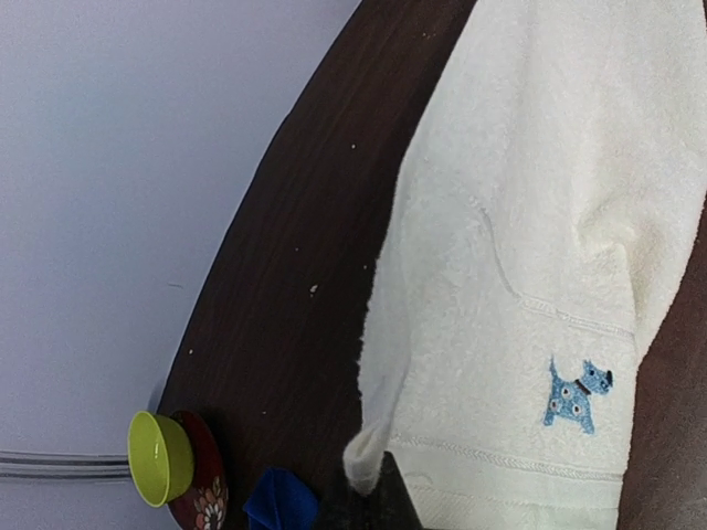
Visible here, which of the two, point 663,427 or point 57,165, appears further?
point 57,165

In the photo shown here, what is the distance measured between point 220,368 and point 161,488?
0.569ft

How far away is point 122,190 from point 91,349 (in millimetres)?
197

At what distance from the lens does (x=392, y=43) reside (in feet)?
1.124

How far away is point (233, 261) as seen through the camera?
1.332 ft

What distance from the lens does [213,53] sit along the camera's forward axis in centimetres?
32.3

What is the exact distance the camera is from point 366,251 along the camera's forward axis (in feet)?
0.981

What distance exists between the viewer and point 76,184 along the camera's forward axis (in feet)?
0.935

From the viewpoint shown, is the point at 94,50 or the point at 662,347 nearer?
the point at 662,347

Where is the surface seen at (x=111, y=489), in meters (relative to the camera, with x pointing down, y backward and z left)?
(0.309, -0.393, 0.366)

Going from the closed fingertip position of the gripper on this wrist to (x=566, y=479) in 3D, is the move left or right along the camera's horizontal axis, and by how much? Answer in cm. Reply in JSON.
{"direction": "right", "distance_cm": 11.1}

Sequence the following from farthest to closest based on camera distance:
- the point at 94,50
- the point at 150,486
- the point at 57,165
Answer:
the point at 150,486 → the point at 57,165 → the point at 94,50

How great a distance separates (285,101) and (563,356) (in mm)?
396

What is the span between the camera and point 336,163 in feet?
1.127

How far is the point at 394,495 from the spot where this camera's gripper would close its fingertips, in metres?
0.025

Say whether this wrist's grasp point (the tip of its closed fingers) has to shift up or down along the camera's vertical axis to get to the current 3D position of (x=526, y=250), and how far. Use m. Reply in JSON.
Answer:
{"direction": "up", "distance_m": 0.069}

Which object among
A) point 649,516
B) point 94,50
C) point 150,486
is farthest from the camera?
point 150,486

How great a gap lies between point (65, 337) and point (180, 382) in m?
0.158

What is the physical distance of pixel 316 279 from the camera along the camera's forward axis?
0.323m

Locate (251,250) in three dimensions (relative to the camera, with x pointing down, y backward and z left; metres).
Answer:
(-0.029, -0.391, 0.121)

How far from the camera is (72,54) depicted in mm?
225

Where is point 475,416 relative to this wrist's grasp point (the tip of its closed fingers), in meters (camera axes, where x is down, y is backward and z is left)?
(0.025, -0.099, -0.062)

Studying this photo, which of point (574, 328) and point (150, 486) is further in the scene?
point (150, 486)

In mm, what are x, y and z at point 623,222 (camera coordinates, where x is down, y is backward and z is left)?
(-33, -184, -156)

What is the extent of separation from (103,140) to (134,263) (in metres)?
0.141

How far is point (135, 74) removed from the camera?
278mm

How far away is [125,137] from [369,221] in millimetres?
260
